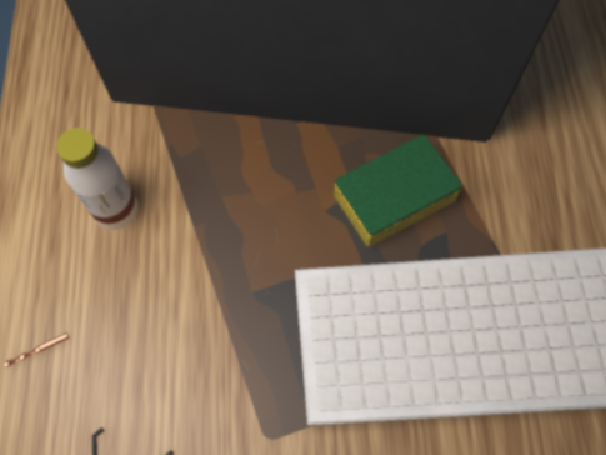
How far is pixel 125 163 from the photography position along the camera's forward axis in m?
0.663

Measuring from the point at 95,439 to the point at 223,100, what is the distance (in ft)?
1.072

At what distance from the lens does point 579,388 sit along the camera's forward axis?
56.7cm

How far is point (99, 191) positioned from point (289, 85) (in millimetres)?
195

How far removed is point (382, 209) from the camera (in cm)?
60.6

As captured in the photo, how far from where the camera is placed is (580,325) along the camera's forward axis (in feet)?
1.932

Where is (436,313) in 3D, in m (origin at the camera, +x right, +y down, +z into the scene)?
(0.110, 0.071, 0.589)

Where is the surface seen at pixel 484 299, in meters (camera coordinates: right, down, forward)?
(0.150, 0.059, 0.594)

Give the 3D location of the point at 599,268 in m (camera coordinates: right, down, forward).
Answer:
(0.249, 0.034, 0.607)

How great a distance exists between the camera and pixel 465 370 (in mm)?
572

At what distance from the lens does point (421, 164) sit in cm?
62.3

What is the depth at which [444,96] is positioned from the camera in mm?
608

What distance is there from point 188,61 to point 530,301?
0.359 meters

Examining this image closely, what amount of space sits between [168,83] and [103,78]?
0.217 ft

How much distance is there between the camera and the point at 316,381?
56.7cm

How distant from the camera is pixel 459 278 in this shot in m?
0.601
